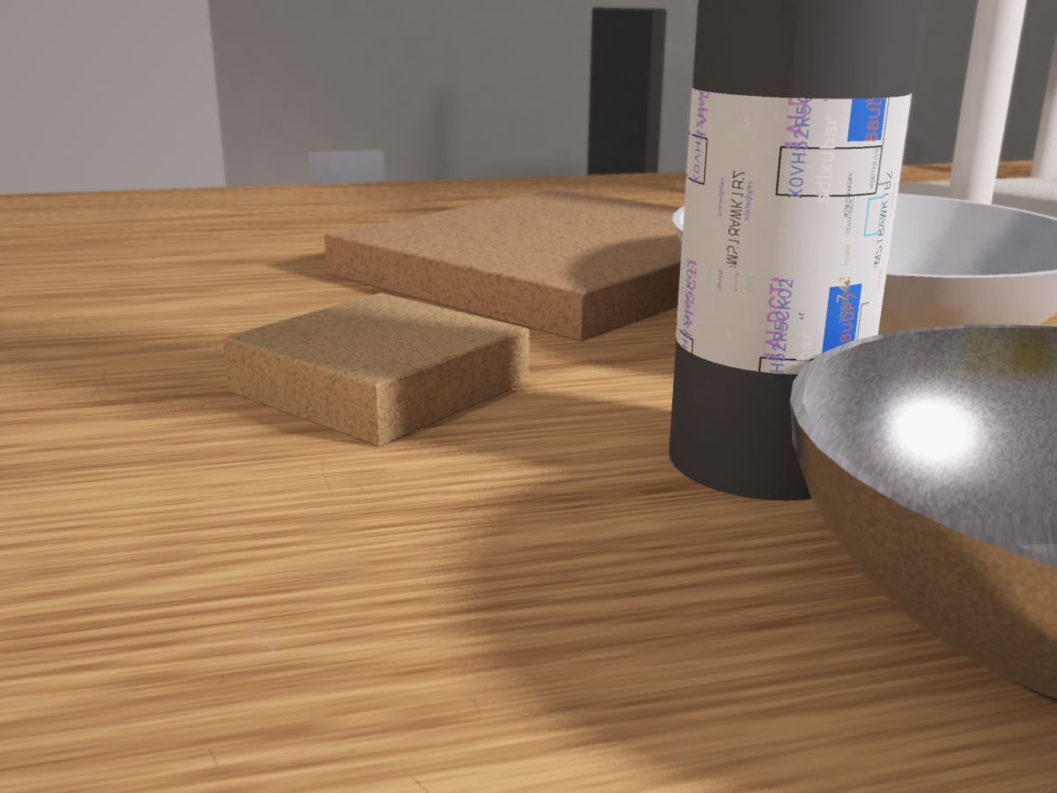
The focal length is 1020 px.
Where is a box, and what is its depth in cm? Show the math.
Pixel: (377, 365)
Edges: (260, 403), (526, 328)
Size in pixels = sqrt((526 - 260)**2 + (403 - 328)**2) = 276 px
Physical size ~ 10.1 cm
Distance from the camera = focal length * physical size / size in pixels = 1020 * 10.1 / 276 = 37.3 cm
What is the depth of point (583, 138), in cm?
417.6
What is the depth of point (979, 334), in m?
0.297
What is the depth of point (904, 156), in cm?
350.9
